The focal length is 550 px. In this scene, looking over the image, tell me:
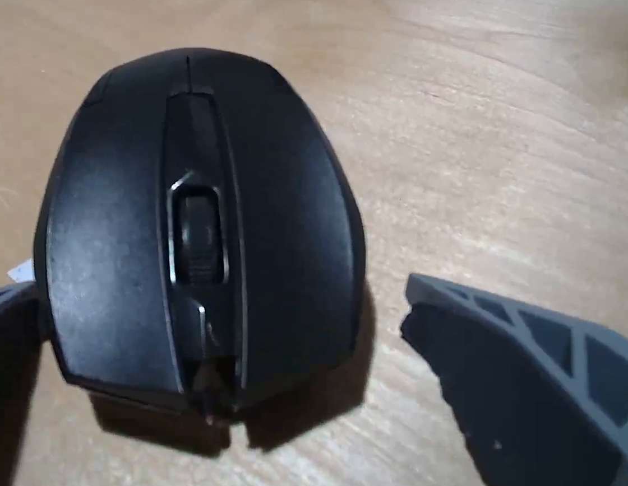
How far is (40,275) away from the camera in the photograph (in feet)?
0.31

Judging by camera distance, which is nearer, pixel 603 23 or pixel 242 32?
pixel 242 32

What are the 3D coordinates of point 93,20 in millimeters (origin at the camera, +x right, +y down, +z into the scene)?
(-102, -102, 230)

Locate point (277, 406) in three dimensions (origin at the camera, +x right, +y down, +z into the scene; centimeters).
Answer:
(-0.7, 3.1, 10.7)

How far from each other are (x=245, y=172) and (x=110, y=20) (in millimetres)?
174

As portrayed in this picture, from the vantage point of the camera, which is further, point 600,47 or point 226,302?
point 600,47

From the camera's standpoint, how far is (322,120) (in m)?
0.18

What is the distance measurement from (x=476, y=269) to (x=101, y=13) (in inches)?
8.14

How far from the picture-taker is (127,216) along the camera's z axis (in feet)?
0.32

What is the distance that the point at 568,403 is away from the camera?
0.07 m

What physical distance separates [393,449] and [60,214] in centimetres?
7.5

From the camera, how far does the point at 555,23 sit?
25.4 centimetres

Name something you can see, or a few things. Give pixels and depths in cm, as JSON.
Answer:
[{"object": "black mouse", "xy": [195, 230], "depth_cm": 9.8}]

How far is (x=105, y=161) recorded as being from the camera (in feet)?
0.34

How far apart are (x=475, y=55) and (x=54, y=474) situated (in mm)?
207

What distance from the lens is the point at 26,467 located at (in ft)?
0.30

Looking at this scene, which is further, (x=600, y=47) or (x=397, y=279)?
(x=600, y=47)

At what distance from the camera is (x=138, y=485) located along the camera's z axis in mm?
93
